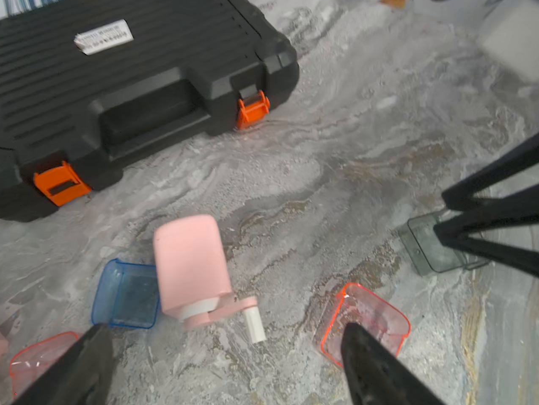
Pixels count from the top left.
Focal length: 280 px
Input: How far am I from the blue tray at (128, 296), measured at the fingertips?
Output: Approx. 215mm.
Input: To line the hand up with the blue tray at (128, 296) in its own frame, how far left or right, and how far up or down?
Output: 98mm to the left, 133mm down.
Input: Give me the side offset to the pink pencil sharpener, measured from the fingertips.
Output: 28mm to the left.
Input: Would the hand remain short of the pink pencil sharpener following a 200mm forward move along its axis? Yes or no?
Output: No.
